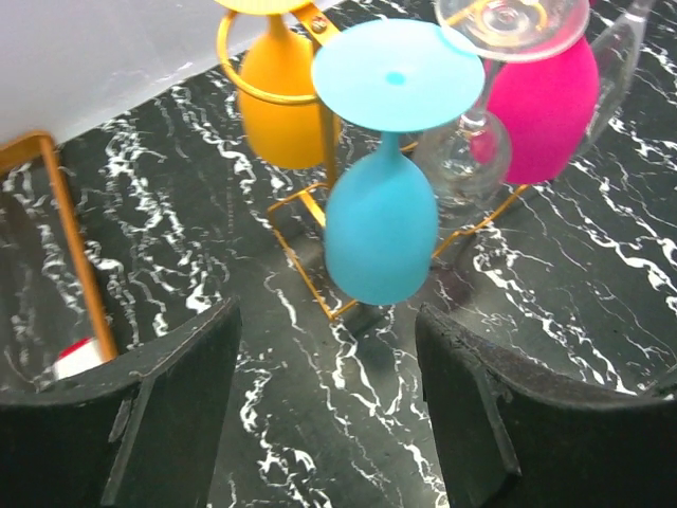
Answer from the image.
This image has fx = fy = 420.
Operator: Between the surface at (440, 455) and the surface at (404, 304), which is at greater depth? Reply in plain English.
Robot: The farther one is the surface at (404, 304).
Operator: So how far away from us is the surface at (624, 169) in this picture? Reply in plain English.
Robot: About 52.9 cm from the camera.
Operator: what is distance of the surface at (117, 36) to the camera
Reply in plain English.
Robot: Close to 57.2 cm.
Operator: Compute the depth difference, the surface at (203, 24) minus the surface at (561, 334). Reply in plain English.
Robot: Roughly 16.5 cm.
